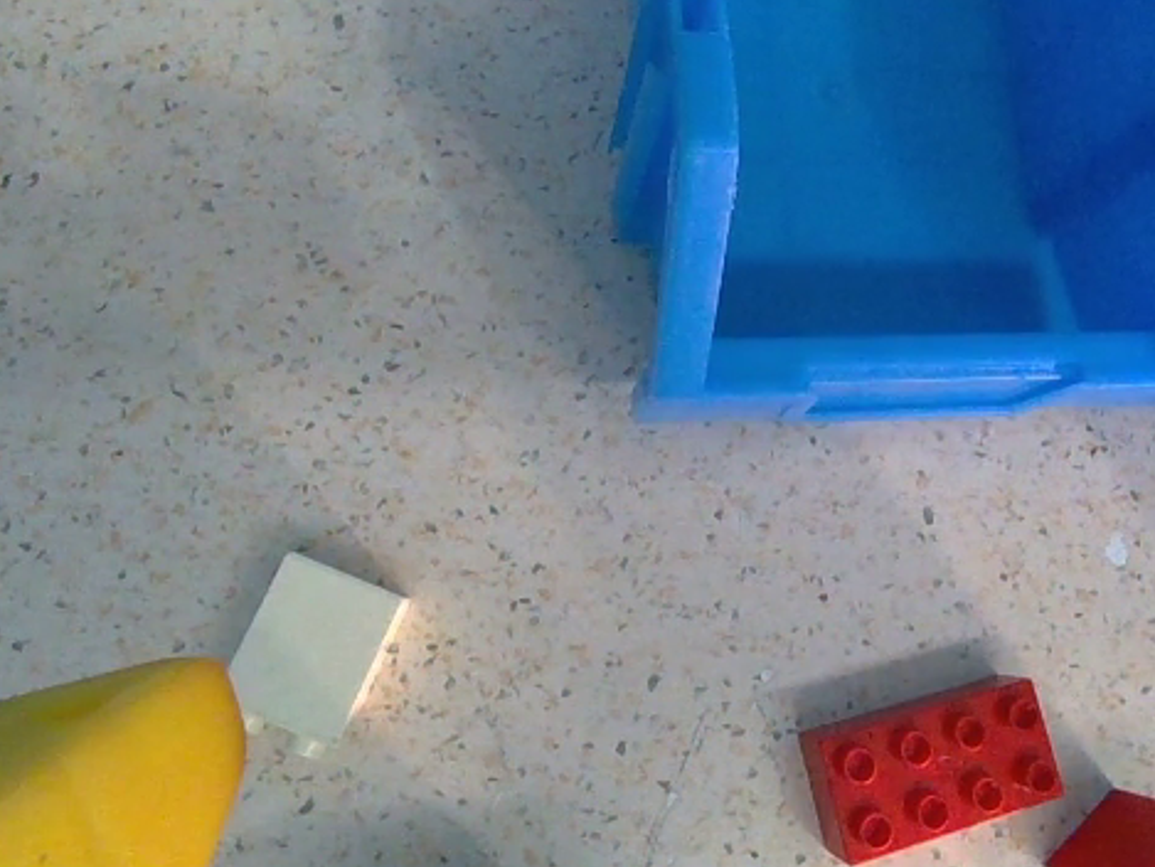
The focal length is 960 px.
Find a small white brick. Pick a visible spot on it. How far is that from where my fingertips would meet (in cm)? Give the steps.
Where the fingertips would meet: at (709, 718), depth: about 9.3 cm
Small white brick: at (316, 644), depth: about 23.3 cm
Ahead = object depth - fingertip depth = 23.3 - 9.3 = 14.0 cm
Right of the fingertips: about -9.4 cm
Down from the fingertips: about 3.4 cm
Distance = sqrt(ahead^2 + right^2 + down^2) = sqrt(14.0^2 + (-9.4)^2 + 3.4^2) = 17.2 cm
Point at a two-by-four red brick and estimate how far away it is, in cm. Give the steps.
Position in the image: (932, 769)
Edges: (816, 802), (1048, 736)
Size in the image = sqrt((1048 - 816)^2 + (802 - 736)^2) = 241 px
Physical size: about 6.6 cm
Distance = focal length * physical size / size in the image = 960 * 6.6 / 241 = 26.3 cm
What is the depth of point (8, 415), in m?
0.246
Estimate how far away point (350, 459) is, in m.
0.260
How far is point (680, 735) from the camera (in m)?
0.259
